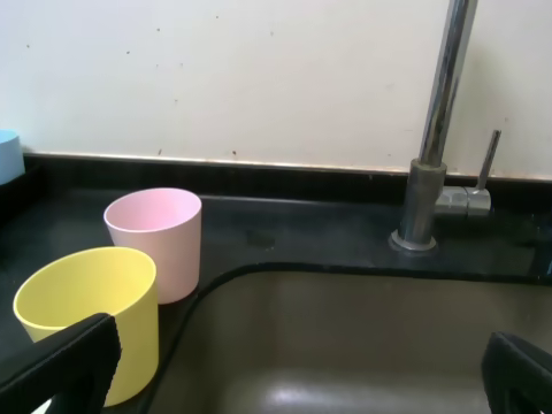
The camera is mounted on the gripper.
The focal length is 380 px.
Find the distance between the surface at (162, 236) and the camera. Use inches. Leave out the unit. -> 11.2
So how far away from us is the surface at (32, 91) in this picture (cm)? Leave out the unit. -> 48.1
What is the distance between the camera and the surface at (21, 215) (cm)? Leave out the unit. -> 45.6
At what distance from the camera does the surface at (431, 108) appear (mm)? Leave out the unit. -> 347
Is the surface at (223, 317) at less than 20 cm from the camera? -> nope
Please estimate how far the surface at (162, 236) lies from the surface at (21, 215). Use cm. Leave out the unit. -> 27.3
